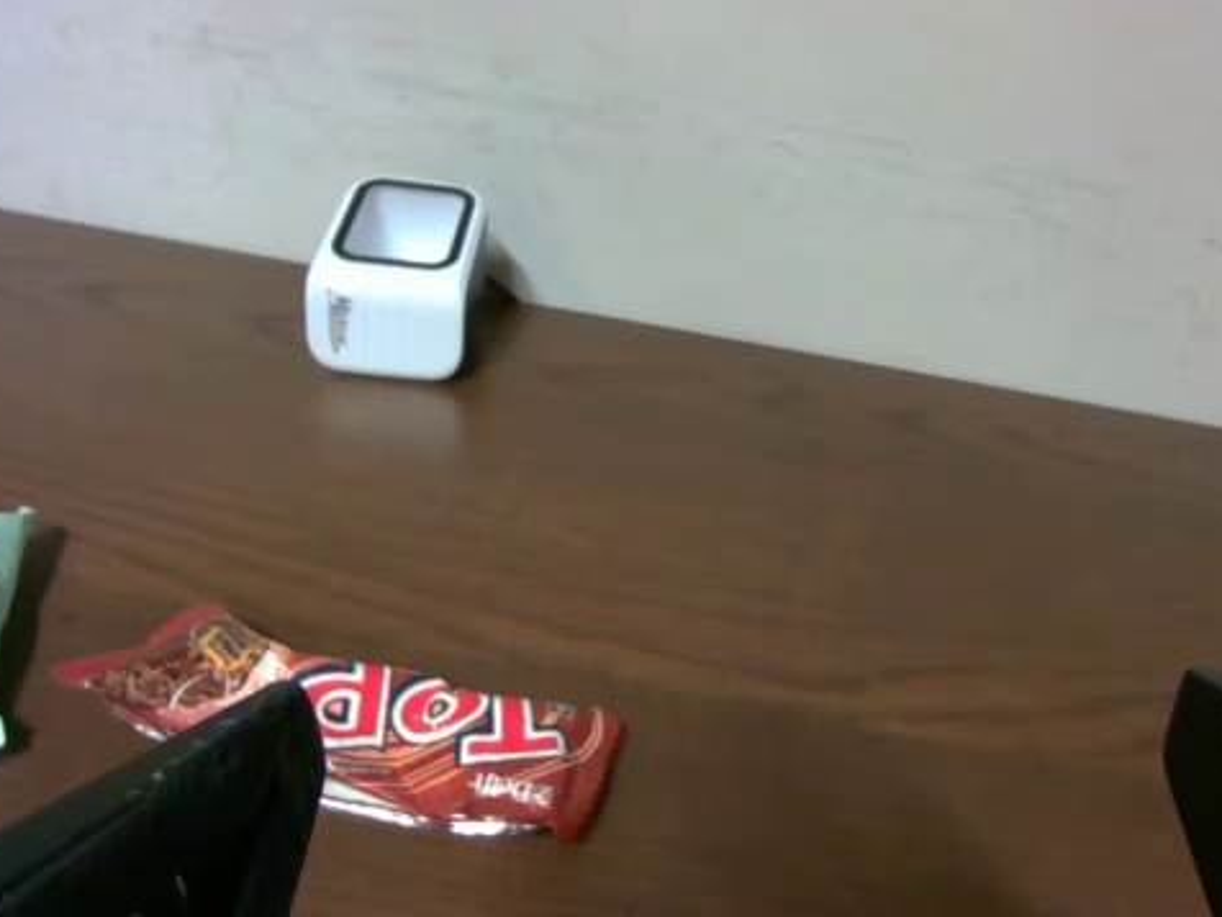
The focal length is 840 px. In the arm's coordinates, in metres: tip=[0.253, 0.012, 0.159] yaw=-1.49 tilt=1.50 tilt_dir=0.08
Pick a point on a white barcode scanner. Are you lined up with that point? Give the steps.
White barcode scanner: pixel (396, 270)
Going straight down, the gripper lands: below the picture
Gap right in the picture ≈ -0.182 m
Gap up in the picture ≈ 0.380 m
Picture right, in the arm's axes = (cos(yaw), sin(yaw)) = (cos(-1.49), sin(-1.49)) = (0.081, -0.997)
Picture up, in the arm's axes = (-sin(yaw), cos(yaw)) = (0.997, 0.081)
Move = gap right × picture right + gap up × picture up = -0.182 × (0.081, -0.997) + 0.380 × (0.997, 0.081) = (0.364, 0.212) m
New position = tip + move = (0.253, 0.012) + (0.364, 0.212) = (0.617, 0.224) m
Distance to move = √(0.364² + 0.212²) = 0.421 m
Lined up (within 0.02 m)? 0.421 ≥ 0.02, so no
